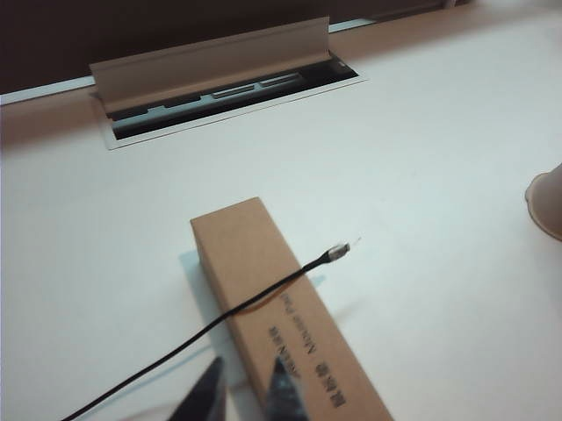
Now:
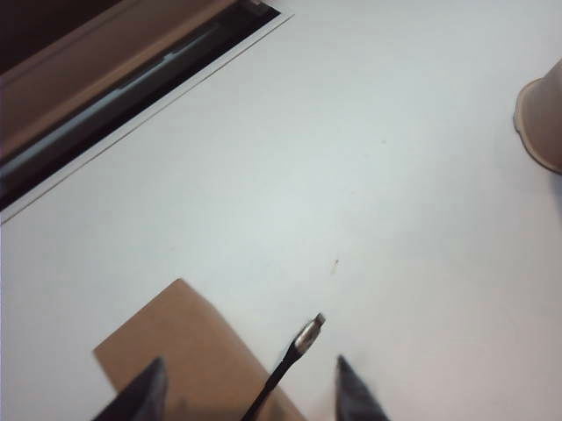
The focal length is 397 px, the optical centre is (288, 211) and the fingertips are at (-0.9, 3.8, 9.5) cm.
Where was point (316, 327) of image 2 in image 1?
[344, 250]
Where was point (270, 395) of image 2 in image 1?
[303, 275]
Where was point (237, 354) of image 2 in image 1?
[286, 248]
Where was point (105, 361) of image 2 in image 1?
[196, 228]
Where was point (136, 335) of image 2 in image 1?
[223, 219]
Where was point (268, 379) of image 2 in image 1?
[303, 266]
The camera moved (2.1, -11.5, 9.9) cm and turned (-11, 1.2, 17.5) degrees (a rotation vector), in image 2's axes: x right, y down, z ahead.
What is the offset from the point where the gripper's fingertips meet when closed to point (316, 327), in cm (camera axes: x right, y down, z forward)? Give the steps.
Same point in image 1: (344, 250)
Lens distortion: small
Without the rotation = (344, 250) rotated by (11, -1.2, -17.5) degrees = (333, 157)
Parallax in y = 157 − 327 = -170 px
Pixels from centre = 157 − 211 = -54 px
Depth = (focal length × move down − pixels from centre × move ahead) ÷ parallax = (397 × (-11.5) − (-54) × 9.9) ÷ (-170) = (-4565.5 − (-534.6)) ÷ (-170) = -4030.9 ÷ (-170) = 23.7 cm
Right of the camera = (x − centre x) × depth ÷ focal length = (316 − 288) × 23.7 ÷ 397 = 1.7 cm
Down from the camera = (y − centre y) × depth ÷ focal length = (327 − 211) × 23.7 ÷ 397 = 6.9 cm
From the fingertips = (right, down, depth) − fingertips = (1.7, 6.9, 23.7) − (-0.9, 3.8, 9.5) = (2.6, 3.1, 14.2) cm
If I closed now, would that point be between the fingertips? no
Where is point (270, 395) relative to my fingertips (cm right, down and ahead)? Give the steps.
Same point in image 1: (303, 275)
Lens distortion: small
Without the rotation = (303, 275) rotated by (11, -1.2, -17.5) degrees = (301, 193)
Parallax in y = 193 − 395 = -202 px
Pixels from centre = 193 − 211 = -18 px
Depth = (focal length × move down − pixels from centre × move ahead) ÷ parallax = (397 × (-11.5) − (-18) × 9.9) ÷ (-202) = (-4565.5 − (-178.2)) ÷ (-202) = -4387.3 ÷ (-202) = 21.7 cm
Right of the camera = (x − centre x) × depth ÷ focal length = (270 − 288) × 21.7 ÷ 397 = -1.0 cm
Down from the camera = (y − centre y) × depth ÷ focal length = (395 − 211) × 21.7 ÷ 397 = 10.1 cm
From the fingertips = (right, down, depth) − fingertips = (-1.0, 10.1, 21.7) − (-0.9, 3.8, 9.5) = (-0.1, 6.3, 12.2) cm
If I closed now, would that point be between the fingertips? no
